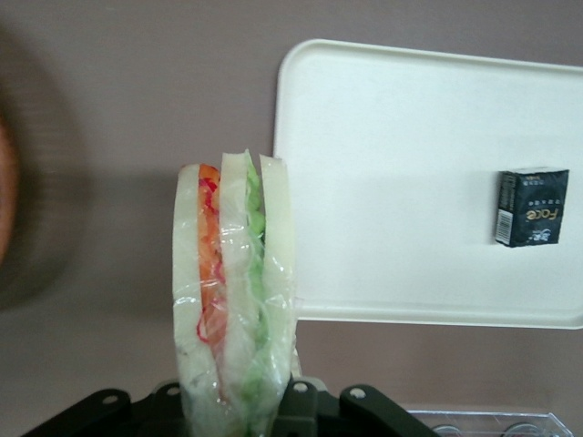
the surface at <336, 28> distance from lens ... 30.8 cm
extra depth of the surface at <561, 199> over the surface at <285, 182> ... 17.2 cm
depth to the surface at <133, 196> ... 33.6 cm
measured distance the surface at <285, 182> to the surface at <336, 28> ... 21.7 cm
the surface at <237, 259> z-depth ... 13.1 cm
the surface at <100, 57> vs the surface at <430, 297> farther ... The surface at <430, 297>
